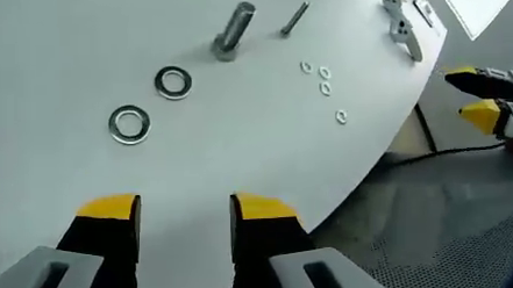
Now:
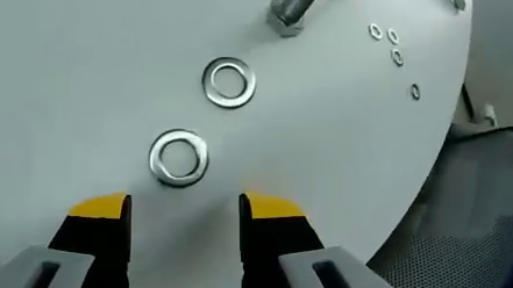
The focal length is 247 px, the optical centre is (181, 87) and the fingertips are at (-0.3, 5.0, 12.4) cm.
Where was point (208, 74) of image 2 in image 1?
[160, 76]
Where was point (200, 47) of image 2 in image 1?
[155, 55]
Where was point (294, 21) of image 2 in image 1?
[230, 49]
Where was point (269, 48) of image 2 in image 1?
[208, 66]
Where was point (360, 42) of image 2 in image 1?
[290, 73]
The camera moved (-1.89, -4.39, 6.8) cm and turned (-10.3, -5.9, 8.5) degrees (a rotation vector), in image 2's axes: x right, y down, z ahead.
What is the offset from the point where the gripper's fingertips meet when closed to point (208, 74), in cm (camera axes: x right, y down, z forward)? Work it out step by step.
Match in image 1: (160, 76)
Lens distortion: small
Corrected for the turn = (160, 76) rotated by (10.3, 5.9, -8.5) degrees = (180, 32)
Shift in y = 32 - 74 = -42 px
Pixels from centre = 32 - 87 = -55 px
Depth = (focal length × move down - pixels from centre × move ahead) / shift = (247 × (-4.39) - (-55) × 6.8) / (-42) = (-1084.33 - (-374)) / (-42) = -710.33 / (-42) = 16.9 cm
Right of the camera = (x - centre x) × depth / focal length = (208 - 181) × 16.9 / 247 = 1.8 cm
Down from the camera = (y - centre y) × depth / focal length = (74 - 87) × 16.9 / 247 = -0.9 cm
From the fingertips = (right, down, depth) - fingertips = (1.8, -0.9, 16.9) - (-0.3, 5.0, 12.4) = (2.1, -5.9, 4.5) cm
Would the fingertips close on that exact spot? no
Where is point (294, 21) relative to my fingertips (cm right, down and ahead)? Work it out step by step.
Match in image 1: (230, 49)
Lens distortion: too large to triangulate
Depth ≈ 16.9 cm
Right of the camera ≈ 8.6 cm
Down from the camera ≈ -5.0 cm
From the fingertips = (right, down, depth) - fingertips = (8.6, -5.0, 16.9) - (-0.3, 5.0, 12.4) = (8.9, -10.0, 4.5) cm
Would the fingertips close on that exact spot? no
